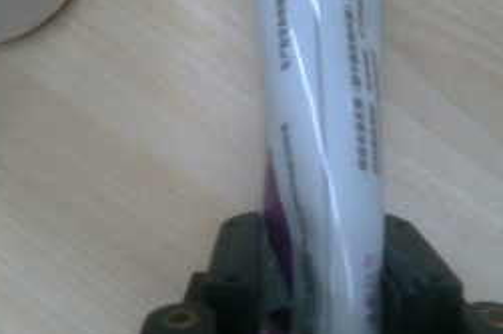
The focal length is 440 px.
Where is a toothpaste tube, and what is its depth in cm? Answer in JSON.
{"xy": [317, 13], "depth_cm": 7.8}
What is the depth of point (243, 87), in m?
0.123
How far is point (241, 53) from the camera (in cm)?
12.4
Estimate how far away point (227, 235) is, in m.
0.086
